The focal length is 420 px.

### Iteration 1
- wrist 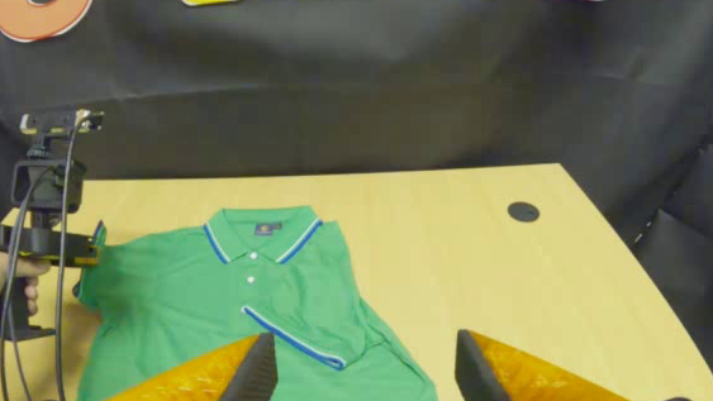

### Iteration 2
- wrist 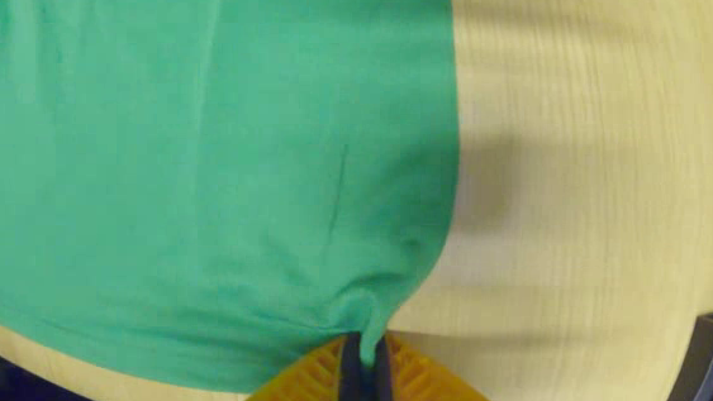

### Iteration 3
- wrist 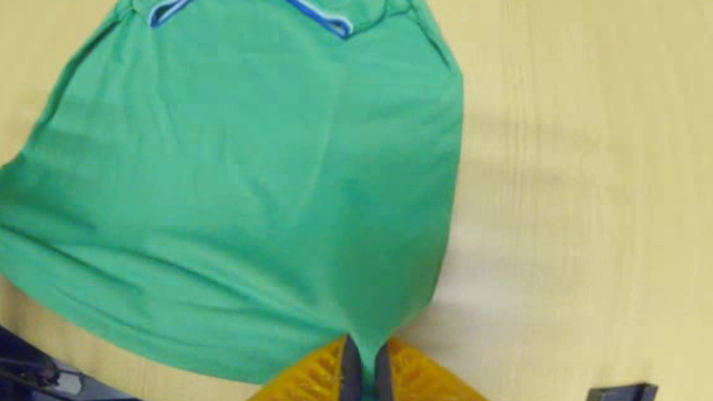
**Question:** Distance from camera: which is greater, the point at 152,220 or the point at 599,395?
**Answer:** point at 152,220

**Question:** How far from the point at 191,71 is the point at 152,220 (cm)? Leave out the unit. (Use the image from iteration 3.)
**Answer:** 14.8

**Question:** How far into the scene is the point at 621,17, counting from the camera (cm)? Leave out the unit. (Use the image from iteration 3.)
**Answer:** 29.8

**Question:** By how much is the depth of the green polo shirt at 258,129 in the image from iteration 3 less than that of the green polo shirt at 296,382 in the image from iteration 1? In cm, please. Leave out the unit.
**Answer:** 9.9

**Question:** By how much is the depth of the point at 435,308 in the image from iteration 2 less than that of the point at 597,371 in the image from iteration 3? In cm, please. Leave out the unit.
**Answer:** 8.9

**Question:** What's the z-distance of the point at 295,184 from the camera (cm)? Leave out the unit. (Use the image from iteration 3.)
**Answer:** 28.4

